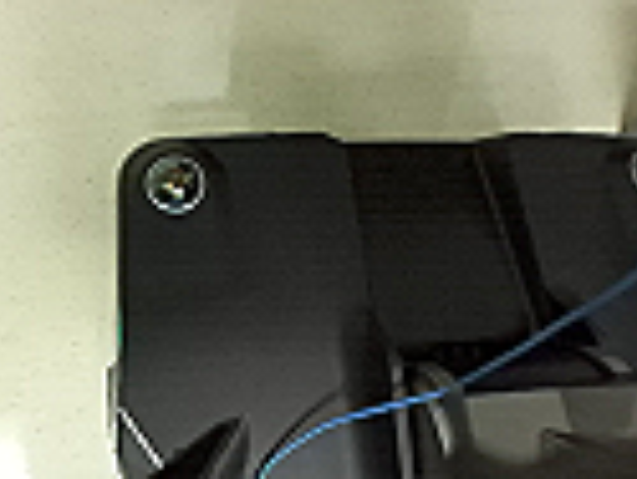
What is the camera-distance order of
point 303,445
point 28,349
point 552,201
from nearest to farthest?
point 303,445
point 552,201
point 28,349

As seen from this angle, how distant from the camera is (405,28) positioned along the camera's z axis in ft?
2.840

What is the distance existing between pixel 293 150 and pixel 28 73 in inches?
19.87

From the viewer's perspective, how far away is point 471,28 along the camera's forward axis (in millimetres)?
901

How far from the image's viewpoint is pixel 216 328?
0.407 metres

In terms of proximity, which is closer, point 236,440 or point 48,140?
point 236,440

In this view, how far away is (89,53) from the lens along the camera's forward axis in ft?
2.364

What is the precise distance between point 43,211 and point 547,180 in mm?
674

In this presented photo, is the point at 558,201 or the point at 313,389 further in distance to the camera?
the point at 558,201

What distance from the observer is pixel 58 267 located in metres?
0.657

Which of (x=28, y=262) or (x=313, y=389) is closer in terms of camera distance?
(x=313, y=389)

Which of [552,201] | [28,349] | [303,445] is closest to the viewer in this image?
[303,445]

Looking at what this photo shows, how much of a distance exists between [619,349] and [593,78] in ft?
2.275

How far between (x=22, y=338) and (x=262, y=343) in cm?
42.5

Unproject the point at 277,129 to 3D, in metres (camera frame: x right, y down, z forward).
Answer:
(-0.068, -0.182, 0.766)

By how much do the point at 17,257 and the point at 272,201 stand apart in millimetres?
437

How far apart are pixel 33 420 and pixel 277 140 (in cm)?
50.8

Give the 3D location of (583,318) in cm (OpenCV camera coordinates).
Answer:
(27.1, 8.1, 47.7)

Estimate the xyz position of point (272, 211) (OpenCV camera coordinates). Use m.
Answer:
(-0.044, -0.027, 0.444)

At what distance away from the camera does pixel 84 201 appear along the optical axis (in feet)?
2.232

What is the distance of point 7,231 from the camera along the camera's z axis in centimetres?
65.2

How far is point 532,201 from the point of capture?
19.99 inches

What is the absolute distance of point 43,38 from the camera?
0.711 m
